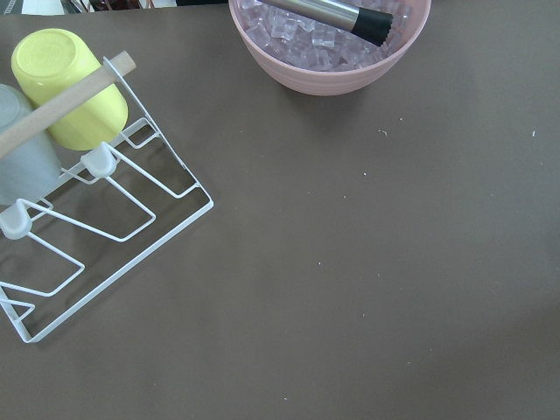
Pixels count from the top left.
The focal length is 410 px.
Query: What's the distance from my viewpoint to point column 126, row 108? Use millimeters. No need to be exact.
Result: 383 mm.
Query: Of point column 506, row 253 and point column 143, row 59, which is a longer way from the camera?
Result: Point column 143, row 59.
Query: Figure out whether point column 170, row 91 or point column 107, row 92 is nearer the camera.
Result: Point column 107, row 92.
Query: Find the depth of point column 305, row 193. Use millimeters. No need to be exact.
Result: 439 mm.
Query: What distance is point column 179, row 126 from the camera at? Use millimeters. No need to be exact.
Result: 465 mm.
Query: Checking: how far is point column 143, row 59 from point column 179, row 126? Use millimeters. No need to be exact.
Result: 104 mm.
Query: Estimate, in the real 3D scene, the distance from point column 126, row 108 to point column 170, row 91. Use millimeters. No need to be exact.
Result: 107 mm.
